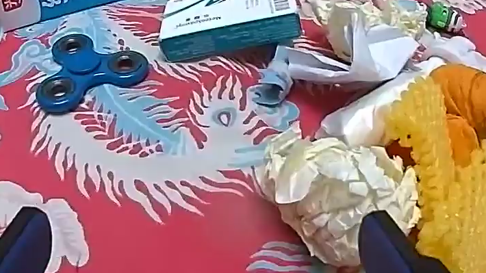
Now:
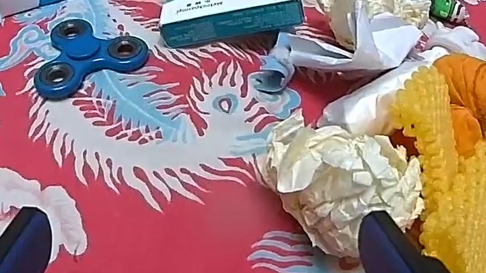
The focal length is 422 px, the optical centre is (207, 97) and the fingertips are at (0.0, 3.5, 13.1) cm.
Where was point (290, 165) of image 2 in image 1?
[288, 177]
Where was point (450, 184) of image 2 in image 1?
[445, 193]
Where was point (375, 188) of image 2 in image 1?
[371, 198]
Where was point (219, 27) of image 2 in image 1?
[218, 41]
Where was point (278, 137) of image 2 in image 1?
[276, 150]
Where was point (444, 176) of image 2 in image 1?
[440, 185]
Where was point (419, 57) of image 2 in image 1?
[416, 68]
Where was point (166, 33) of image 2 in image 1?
[166, 47]
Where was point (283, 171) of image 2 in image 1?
[281, 182]
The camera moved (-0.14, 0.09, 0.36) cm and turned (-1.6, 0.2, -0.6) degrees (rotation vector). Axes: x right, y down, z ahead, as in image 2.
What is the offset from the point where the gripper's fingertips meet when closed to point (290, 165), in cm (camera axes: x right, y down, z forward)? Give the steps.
Same point in image 1: (288, 177)
Lens distortion: small
With the camera's turn undone = (288, 177) rotated by (1.6, -0.2, 0.6) degrees = (285, 166)
Disparity in x = 285 − 290 = -5 px, too small to triangulate
Depth by eye ≈ 16.0 cm
Right of the camera = (x − centre x) × depth / focal length = (290 − 207) × 16.0 / 422 = 3.1 cm
Down from the camera = (y − centre y) × depth / focal length = (165 − 97) × 16.0 / 422 = 2.6 cm
Offset = (right, down, depth) − fingertips = (3.1, 2.6, 16.0) − (0.0, 3.5, 13.1) = (3.1, -0.9, 2.9) cm
Between the fingers? no
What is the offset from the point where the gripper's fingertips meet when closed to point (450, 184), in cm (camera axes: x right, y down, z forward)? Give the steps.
Same point in image 1: (445, 193)
Lens distortion: too large to triangulate
Depth by eye ≈ 15.0 cm
Right of the camera ≈ 10.0 cm
Down from the camera ≈ 3.6 cm
Offset = (right, down, depth) − fingertips = (10.0, 3.6, 15.0) − (0.0, 3.5, 13.1) = (10.0, 0.1, 1.9) cm
Between the fingers? no
